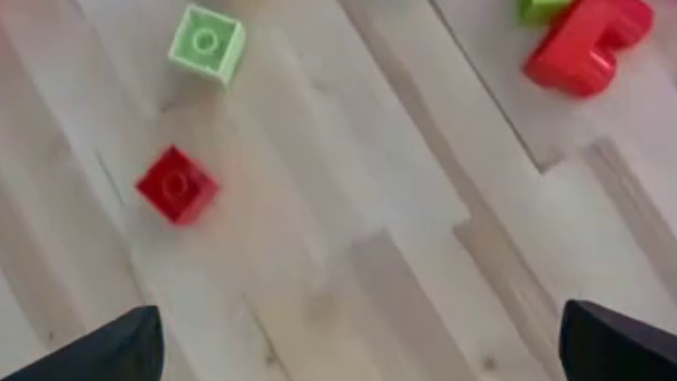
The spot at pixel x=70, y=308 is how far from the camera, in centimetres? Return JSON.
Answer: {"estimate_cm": 33.7}
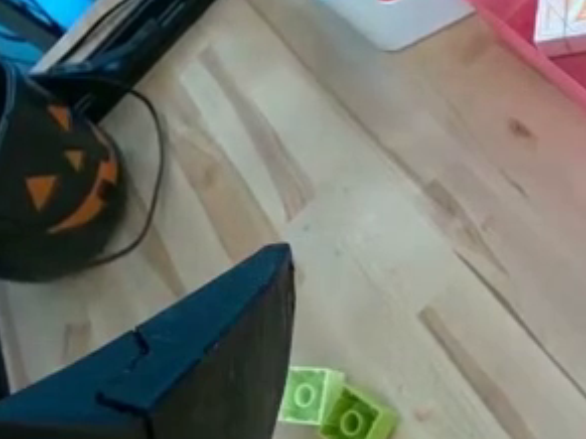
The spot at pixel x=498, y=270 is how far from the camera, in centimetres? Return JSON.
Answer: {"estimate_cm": 37.9}
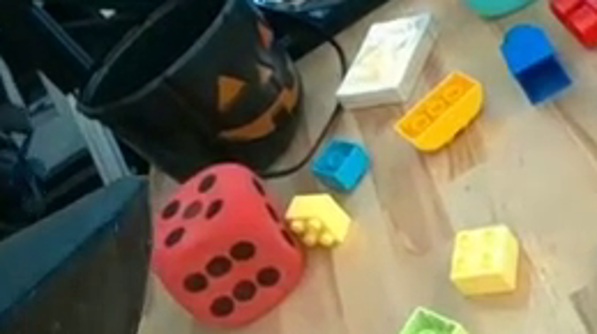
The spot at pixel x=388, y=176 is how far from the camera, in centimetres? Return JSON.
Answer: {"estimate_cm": 55.5}
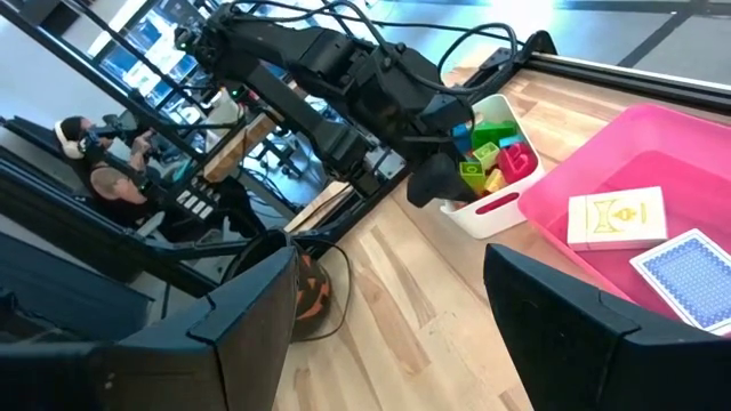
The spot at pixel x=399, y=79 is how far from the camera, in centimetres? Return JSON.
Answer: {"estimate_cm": 37.8}
